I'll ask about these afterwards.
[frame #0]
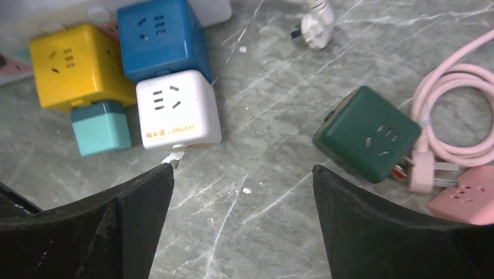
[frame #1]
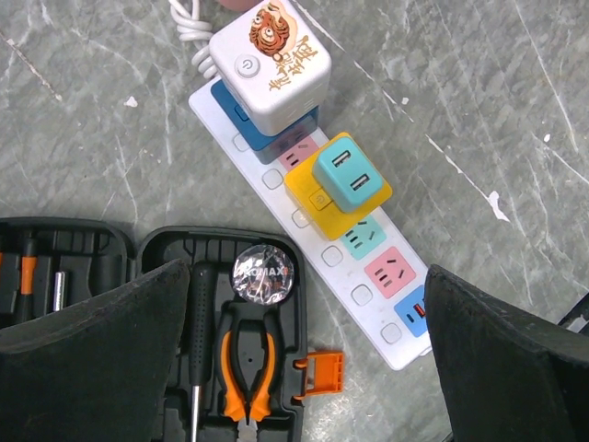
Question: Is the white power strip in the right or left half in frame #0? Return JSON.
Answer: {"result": "left"}

